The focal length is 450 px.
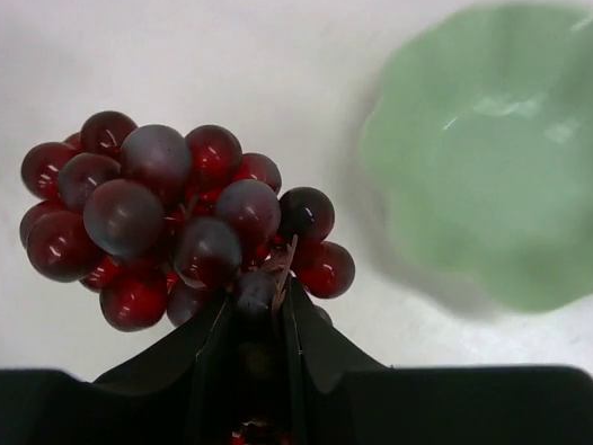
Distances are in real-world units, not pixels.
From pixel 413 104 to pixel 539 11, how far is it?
4.43 inches

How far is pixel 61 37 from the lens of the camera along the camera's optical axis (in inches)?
17.80

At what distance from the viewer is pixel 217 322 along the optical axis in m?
0.101

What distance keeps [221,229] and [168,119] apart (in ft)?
1.022

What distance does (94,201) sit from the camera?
4.81 inches

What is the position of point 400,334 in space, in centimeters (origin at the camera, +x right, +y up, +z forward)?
(7.9, -8.4, 33.7)

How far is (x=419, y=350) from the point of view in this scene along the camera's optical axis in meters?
0.332

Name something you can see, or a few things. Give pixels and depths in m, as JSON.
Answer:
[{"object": "bowl", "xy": [502, 150], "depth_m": 0.361}]

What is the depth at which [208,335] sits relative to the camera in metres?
0.093

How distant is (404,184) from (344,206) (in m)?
0.058

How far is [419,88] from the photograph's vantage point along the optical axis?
0.344 meters

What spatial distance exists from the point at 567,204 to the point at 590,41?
0.121 meters

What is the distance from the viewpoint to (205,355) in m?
0.082

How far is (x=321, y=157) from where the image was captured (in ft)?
1.254

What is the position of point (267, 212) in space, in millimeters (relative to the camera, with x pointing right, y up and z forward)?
(-9, 3, 139)

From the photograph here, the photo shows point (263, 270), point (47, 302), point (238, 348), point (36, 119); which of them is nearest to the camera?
point (238, 348)

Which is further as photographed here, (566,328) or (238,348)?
(566,328)

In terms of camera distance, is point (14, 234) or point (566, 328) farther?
point (14, 234)
